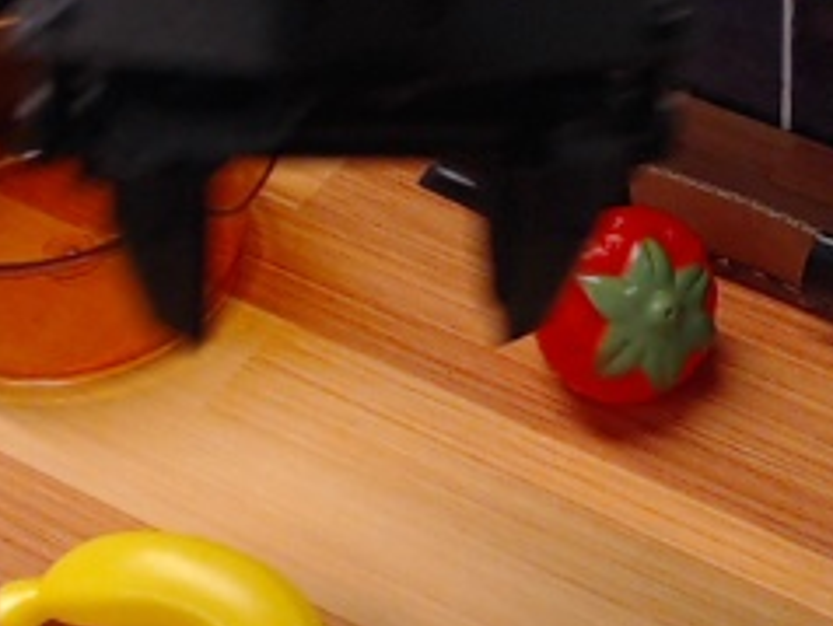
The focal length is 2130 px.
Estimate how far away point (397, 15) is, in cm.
30.6
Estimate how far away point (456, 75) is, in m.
0.319
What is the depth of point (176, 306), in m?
0.349
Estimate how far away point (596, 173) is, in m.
0.338
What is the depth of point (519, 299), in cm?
36.4
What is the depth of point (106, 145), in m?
0.317
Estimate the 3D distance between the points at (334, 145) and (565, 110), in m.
0.037
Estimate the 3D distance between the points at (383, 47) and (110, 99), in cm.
4.3
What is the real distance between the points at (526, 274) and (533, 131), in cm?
3.0
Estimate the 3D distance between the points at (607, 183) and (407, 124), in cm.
3.3
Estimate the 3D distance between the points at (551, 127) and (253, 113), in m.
0.046
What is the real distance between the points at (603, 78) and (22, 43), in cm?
8.7
